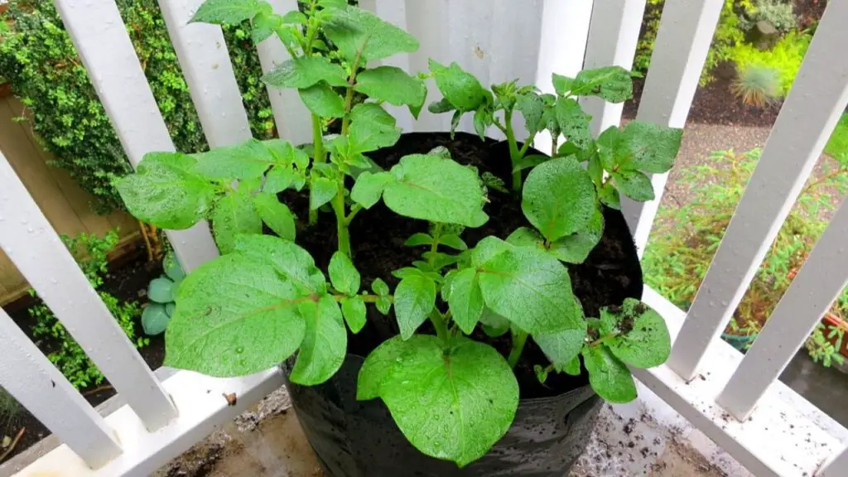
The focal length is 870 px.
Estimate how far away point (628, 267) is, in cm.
87.2
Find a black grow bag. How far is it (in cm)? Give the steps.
Pixel: (395, 456)
Opposite edges: (301, 423), (586, 441)
Apparent size = sqrt((586 - 301)^2 + (441 - 423)^2) = 286 px
True size ≈ 27.6 cm
Distance from the camera = focal length * true size / apparent size = 870 * 27.6 / 286 = 84.0 cm
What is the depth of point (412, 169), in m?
0.715
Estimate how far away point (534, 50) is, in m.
1.004
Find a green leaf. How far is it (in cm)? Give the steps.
Pixel: (445, 391)
Opposite edges: (365, 363), (511, 421)
Apparent size = sqrt((511 - 365)^2 + (421 - 363)^2) = 157 px
True size ≈ 12.9 cm
Distance from the camera = focal length * true size / apparent size = 870 * 12.9 / 157 = 71.5 cm
